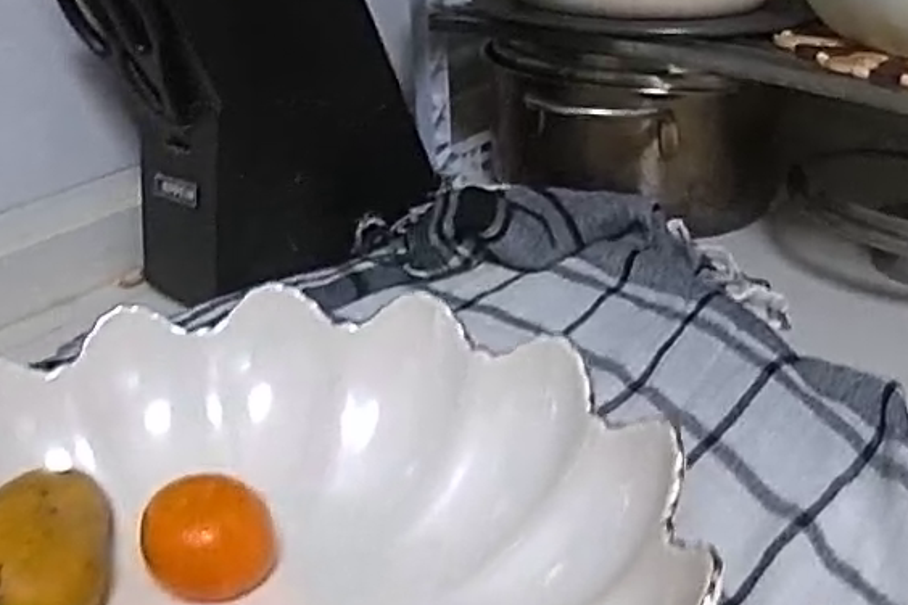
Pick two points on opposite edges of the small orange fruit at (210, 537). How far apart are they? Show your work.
Physical size ≈ 4.5 cm
Endpoints: (144, 554), (272, 522)
Size in the image = sqrt((272 - 144)^2 + (554 - 522)^2) = 132 px
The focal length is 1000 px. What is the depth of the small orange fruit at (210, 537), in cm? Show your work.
Distance from the camera = focal length * physical size / size in the image = 1000 * 4.5 / 132 = 34.1 cm
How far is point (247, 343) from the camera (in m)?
0.392
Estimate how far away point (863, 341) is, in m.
0.468
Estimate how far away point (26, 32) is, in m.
0.509
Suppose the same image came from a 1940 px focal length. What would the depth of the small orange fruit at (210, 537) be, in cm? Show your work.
Distance from the camera = focal length * physical size / size in the image = 1940 * 4.5 / 132 = 66.1 cm
